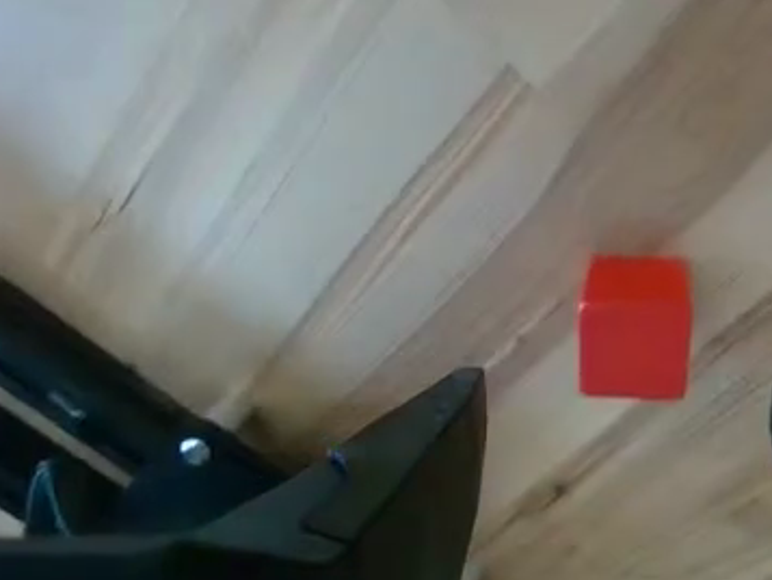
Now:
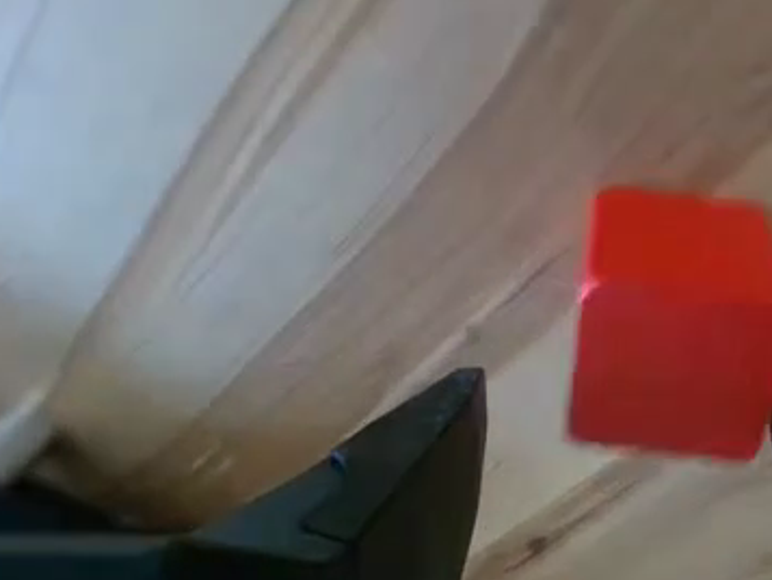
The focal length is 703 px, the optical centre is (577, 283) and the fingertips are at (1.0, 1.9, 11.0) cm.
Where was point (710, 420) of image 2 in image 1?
[658, 378]
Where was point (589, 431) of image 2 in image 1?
[590, 385]
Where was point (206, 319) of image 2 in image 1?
[361, 333]
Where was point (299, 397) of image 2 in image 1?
[414, 381]
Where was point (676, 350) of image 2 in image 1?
[634, 336]
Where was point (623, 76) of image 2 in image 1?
[604, 194]
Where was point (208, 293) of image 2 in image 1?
[363, 318]
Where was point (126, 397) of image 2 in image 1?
[304, 384]
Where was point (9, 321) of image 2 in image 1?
[240, 338]
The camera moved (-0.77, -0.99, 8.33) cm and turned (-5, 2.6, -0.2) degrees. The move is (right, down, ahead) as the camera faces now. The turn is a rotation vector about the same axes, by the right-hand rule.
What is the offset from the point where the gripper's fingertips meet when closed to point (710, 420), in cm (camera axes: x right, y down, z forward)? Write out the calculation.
Same point in image 1: (658, 378)
Lens distortion: small
Without the rotation = (658, 378) rotated by (5, -2.6, 0.2) degrees = (625, 316)
Shift in y = 316 - 420 = -104 px
Pixels from centre = 316 - 283 = 33 px
Depth = (focal length × move down - pixels from centre × move ahead) / shift = (703 × (-0.99) - 33 × 8.33) / (-104) = (-695.97 - 274.89) / (-104) = -970.86 / (-104) = 9.3 cm
Right of the camera = (x - centre x) × depth / focal length = (710 - 577) × 9.3 / 703 = 1.8 cm
Down from the camera = (y - centre y) × depth / focal length = (420 - 283) × 9.3 / 703 = 1.8 cm
From the fingertips = (right, down, depth) - fingertips = (1.8, 1.8, 9.3) - (1.0, 1.9, 11.0) = (0.8, -0.1, -1.7) cm
If I closed now, would that point be between the fingertips? yes
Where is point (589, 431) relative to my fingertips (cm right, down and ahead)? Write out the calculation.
Same point in image 1: (590, 385)
Lens distortion: small
Without the rotation = (590, 385) rotated by (5, -2.6, 0.2) degrees = (558, 323)
Shift in y = 323 - 431 = -108 px
Pixels from centre = 323 - 283 = 40 px
Depth = (focal length × move down - pixels from centre × move ahead) / shift = (703 × (-0.99) - 40 × 8.33) / (-108) = (-695.97 - 333.2) / (-108) = -1029.17 / (-108) = 9.5 cm
Right of the camera = (x - centre x) × depth / focal length = (589 - 577) × 9.5 / 703 = 0.2 cm
Down from the camera = (y - centre y) × depth / focal length = (431 - 283) × 9.5 / 703 = 2.0 cm
From the fingertips = (right, down, depth) - fingertips = (0.2, 2.0, 9.5) - (1.0, 1.9, 11.0) = (-0.8, 0.1, -1.5) cm
If I closed now, would that point be between the fingertips? yes
